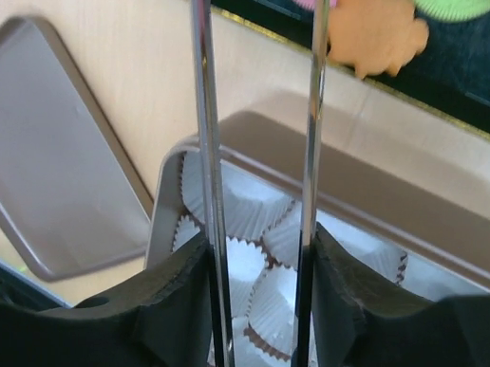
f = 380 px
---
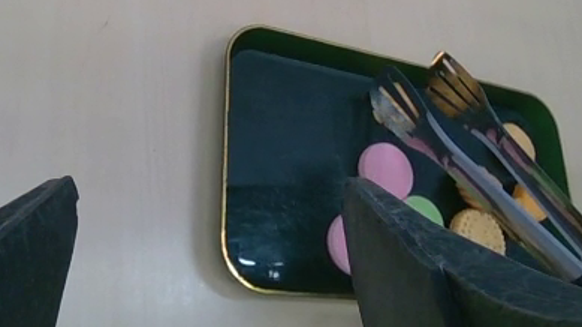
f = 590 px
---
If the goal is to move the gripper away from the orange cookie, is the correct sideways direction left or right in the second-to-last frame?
left
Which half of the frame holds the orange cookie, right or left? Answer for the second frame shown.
right
